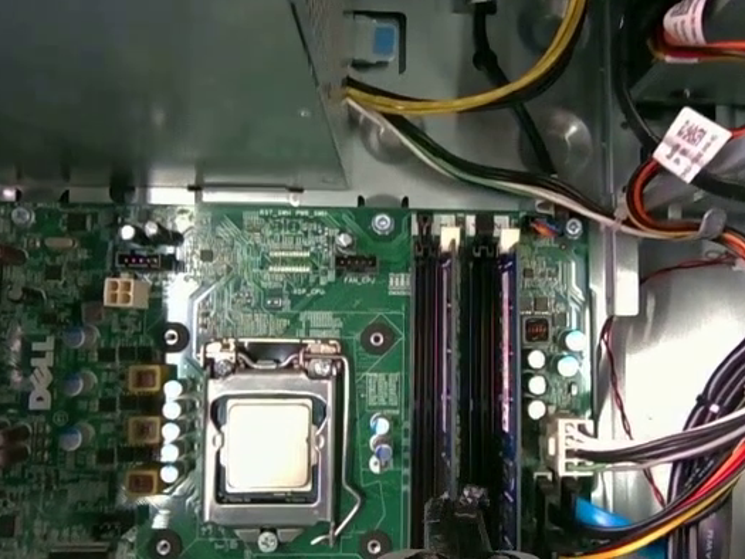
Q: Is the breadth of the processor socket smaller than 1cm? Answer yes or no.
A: No
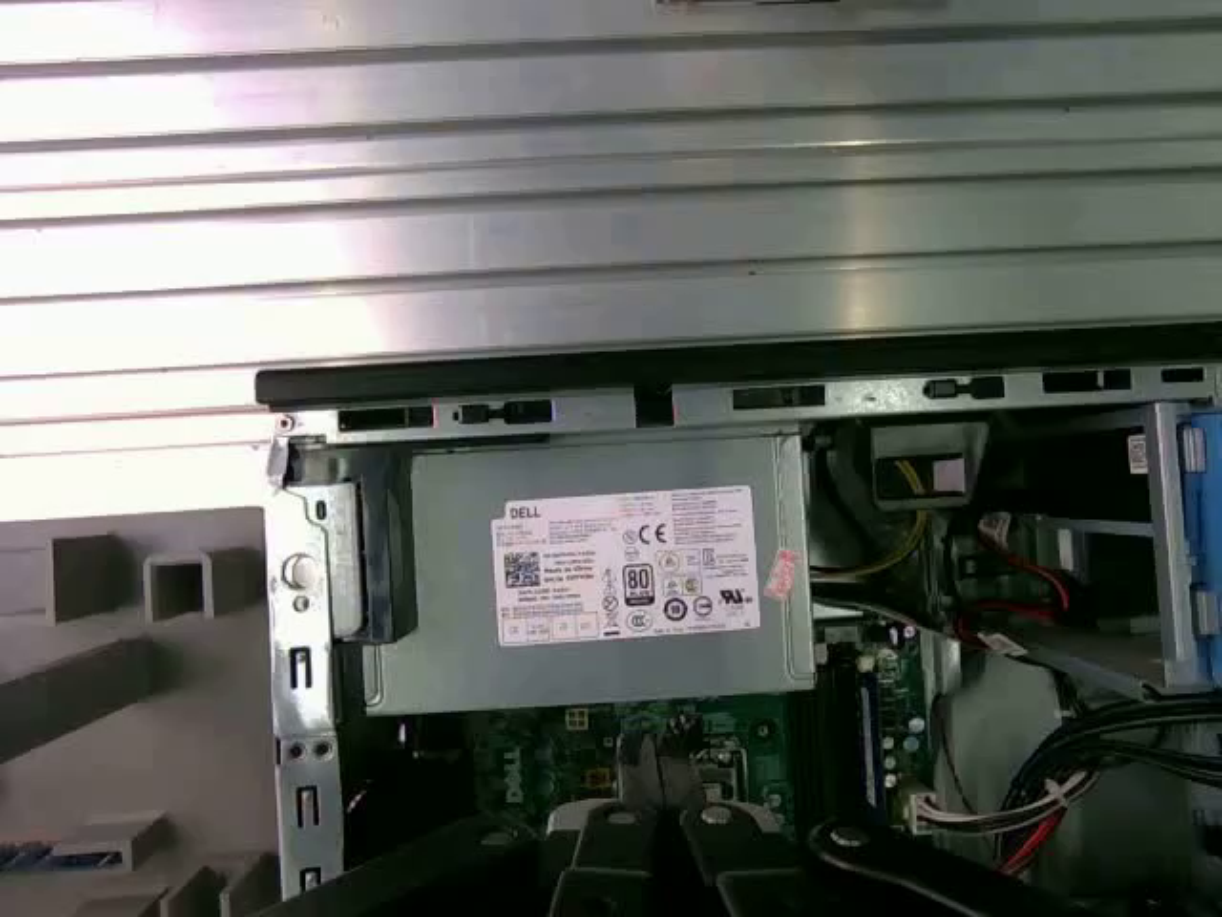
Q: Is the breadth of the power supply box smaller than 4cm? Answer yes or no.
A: No
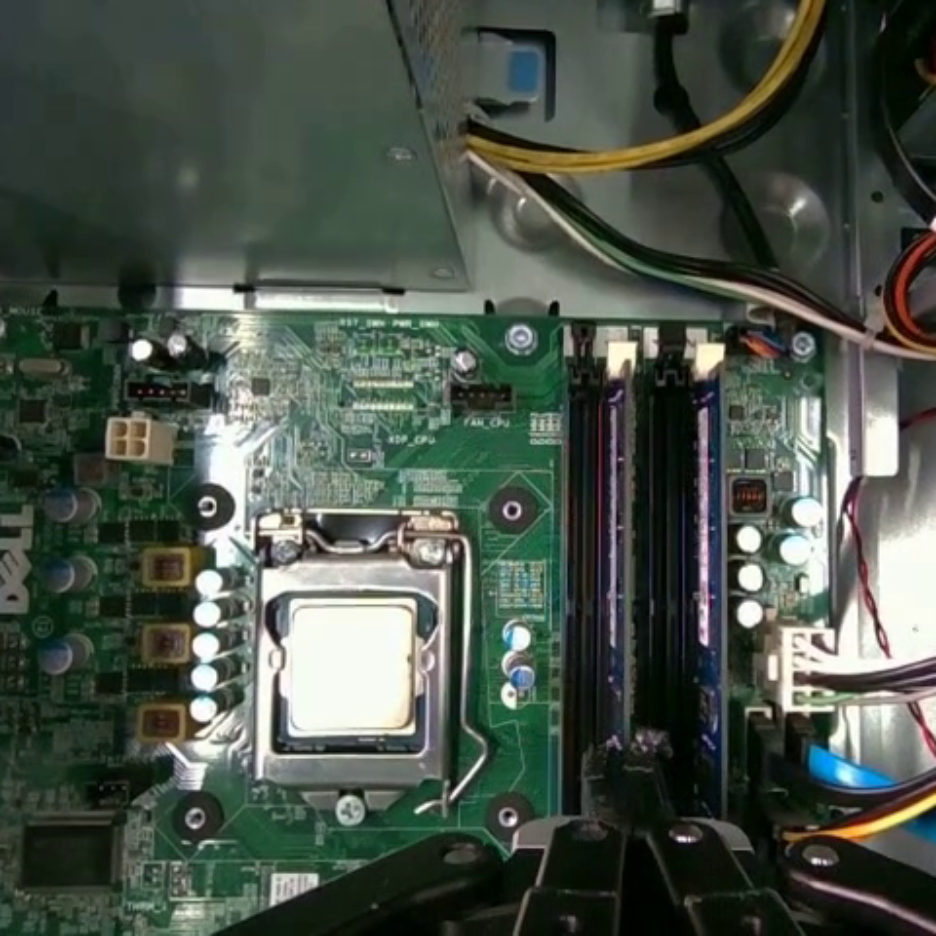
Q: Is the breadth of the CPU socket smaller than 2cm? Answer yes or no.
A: No
